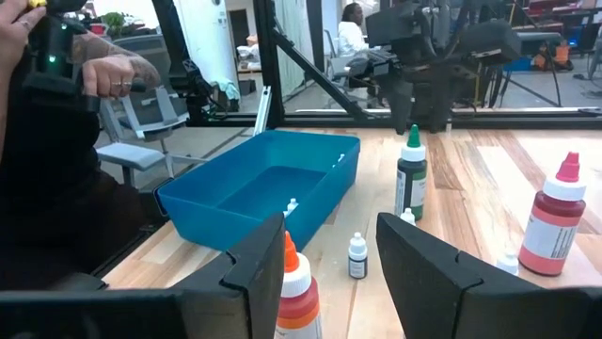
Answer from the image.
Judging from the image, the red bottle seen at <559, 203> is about 11.9 cm long.
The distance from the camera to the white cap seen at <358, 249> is 29.8 cm.
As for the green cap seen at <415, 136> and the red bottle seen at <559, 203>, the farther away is the green cap.
